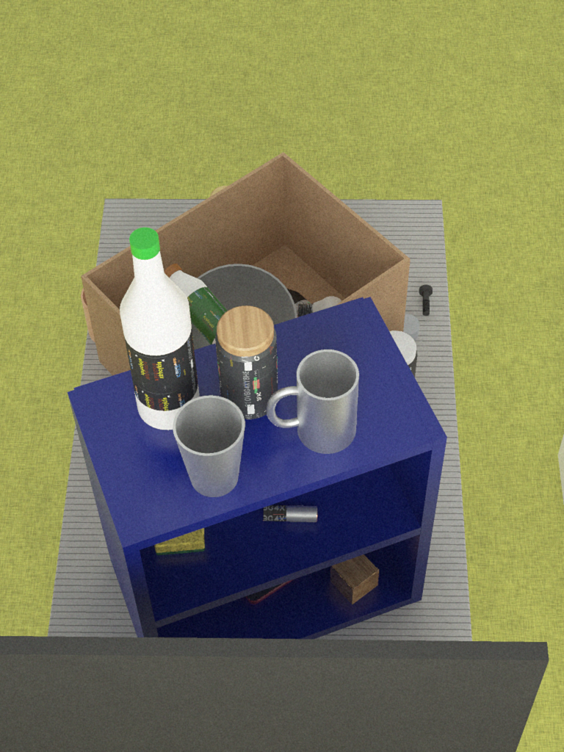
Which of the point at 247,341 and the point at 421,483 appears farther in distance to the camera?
the point at 421,483

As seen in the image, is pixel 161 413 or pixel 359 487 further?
pixel 359 487

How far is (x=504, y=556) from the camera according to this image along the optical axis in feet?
9.660

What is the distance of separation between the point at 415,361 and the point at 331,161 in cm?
172.5

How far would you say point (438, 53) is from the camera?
390.7 cm

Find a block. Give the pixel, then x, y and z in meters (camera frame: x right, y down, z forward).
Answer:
(355,577), at (0.103, 0.285, 1.878)

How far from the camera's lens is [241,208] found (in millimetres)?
2167

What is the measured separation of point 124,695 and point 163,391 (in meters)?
0.341

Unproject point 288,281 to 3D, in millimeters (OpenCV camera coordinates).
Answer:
(12, -162, 2277)

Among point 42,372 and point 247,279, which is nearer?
point 247,279

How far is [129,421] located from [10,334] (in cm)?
180.9

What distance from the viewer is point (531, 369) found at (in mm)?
3239

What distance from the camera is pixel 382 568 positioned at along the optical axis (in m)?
1.940

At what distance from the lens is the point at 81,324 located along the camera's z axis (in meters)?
3.341

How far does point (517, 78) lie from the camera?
384.1 cm

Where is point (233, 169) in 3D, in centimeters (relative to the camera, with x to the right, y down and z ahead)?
(-13.4, -56.8, 364.8)

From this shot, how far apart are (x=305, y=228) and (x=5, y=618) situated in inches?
46.98

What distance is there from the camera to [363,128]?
3.732 meters

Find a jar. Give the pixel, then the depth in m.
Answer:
(247, 359), 1.493 m
